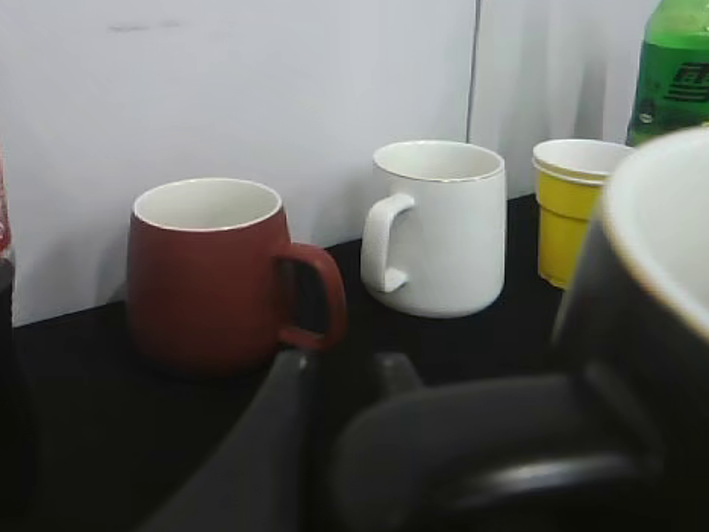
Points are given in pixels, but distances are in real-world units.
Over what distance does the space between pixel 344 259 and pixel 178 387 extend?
0.606 feet

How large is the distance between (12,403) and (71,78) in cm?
19.3

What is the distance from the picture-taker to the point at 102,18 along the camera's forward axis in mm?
391

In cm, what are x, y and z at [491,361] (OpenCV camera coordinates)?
(7.2, 5.0, 40.4)

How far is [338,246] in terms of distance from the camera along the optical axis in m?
0.541

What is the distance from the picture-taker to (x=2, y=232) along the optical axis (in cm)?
25.5

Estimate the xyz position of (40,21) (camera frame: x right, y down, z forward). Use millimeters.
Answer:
(-163, -126, 374)

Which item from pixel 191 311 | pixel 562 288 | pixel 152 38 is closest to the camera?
pixel 191 311

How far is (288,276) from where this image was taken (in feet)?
1.263

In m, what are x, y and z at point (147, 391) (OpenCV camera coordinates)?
(-0.100, 0.060, 0.362)

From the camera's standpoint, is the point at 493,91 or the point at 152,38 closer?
the point at 152,38

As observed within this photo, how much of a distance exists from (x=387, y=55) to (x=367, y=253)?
0.573 feet

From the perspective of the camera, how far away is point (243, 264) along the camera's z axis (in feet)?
1.173

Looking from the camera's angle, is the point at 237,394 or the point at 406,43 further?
the point at 406,43

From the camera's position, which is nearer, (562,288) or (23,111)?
(23,111)

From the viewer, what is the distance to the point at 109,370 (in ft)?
1.242

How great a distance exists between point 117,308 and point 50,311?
37mm

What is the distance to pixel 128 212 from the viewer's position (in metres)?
0.439

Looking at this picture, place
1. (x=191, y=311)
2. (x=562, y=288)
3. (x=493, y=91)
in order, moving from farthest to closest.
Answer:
1. (x=493, y=91)
2. (x=562, y=288)
3. (x=191, y=311)

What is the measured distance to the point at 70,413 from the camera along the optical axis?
34.6 cm

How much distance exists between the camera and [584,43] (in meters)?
0.635

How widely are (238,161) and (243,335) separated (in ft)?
0.480
